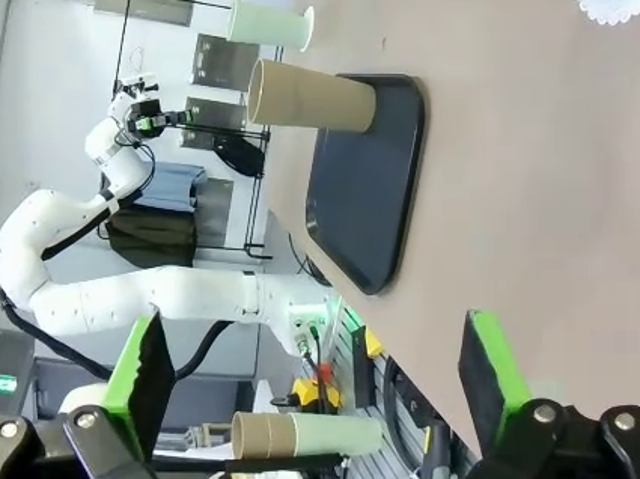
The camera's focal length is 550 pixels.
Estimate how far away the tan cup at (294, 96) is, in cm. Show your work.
Real size: about 16.9 cm
Opposite edges: (248, 89), (373, 110)
Apparent size = sqrt((373 - 248)^2 + (110 - 89)^2) = 127 px
Depth = focal length * real size / apparent size = 550 * 16.9 / 127 = 73.2 cm
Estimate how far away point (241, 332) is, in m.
4.63
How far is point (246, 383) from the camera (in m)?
4.90
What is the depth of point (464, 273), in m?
0.48
